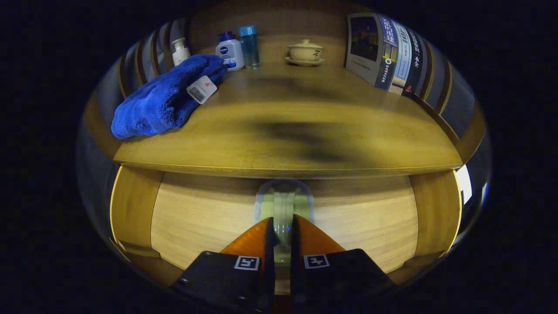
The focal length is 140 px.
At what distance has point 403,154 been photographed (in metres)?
0.09

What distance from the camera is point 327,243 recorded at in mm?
75
